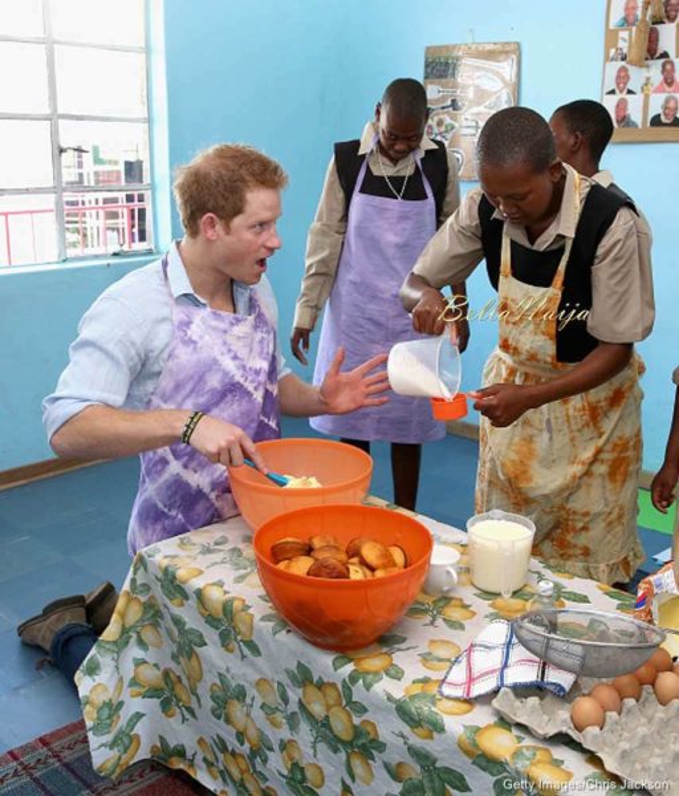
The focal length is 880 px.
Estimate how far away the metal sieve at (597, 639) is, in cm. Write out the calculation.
Edges: (511, 623), (659, 647)
Actual size ≈ 18.5 cm
Apparent size = √((659 - 511)² + (647 - 623)²) = 150 px
Depth = focal length · actual size / apparent size = 880 · 18.5 / 150 = 108.5 cm
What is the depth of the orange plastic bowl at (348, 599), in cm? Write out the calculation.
Edges: (253, 552), (432, 552)
Actual size ≈ 24.4 cm
Apparent size = 432 - 253 = 179 px
Depth = focal length · actual size / apparent size = 880 · 24.4 / 179 = 120.0 cm
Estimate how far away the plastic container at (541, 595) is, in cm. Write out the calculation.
Edges: (542, 578), (542, 609)
Actual size ≈ 4.9 cm
Apparent size = 609 - 578 = 31 px
Depth = focal length · actual size / apparent size = 880 · 4.9 / 31 = 139.1 cm
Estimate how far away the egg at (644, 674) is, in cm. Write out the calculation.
Edges: (637, 682), (657, 668)
Actual size ≈ 3.0 cm
Apparent size = √((657 - 637)² + (682 - 668)²) = 24 px
Depth = focal length · actual size / apparent size = 880 · 3.0 / 24 = 110.0 cm
